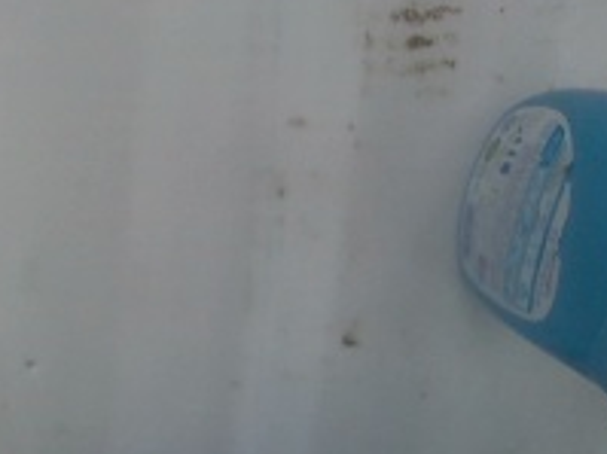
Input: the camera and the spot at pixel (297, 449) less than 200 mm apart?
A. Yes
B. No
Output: B. No
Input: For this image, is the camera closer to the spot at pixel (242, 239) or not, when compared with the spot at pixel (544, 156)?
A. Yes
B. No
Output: B. No
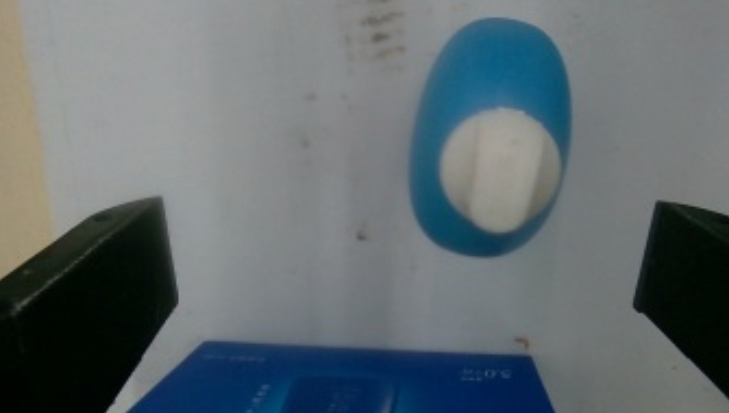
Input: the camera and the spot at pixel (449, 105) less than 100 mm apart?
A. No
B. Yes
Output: A. No
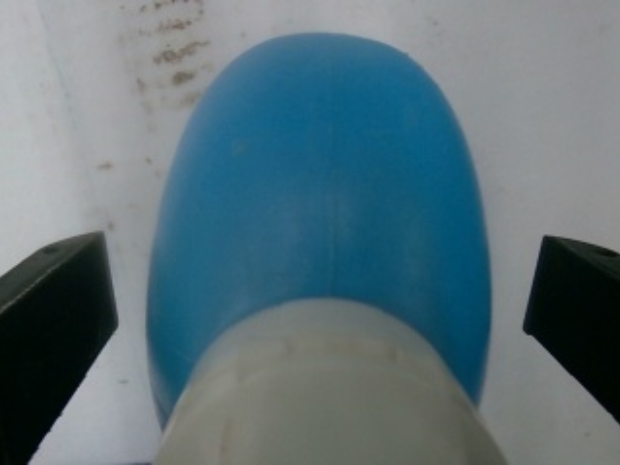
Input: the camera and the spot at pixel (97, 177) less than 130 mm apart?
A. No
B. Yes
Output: A. No
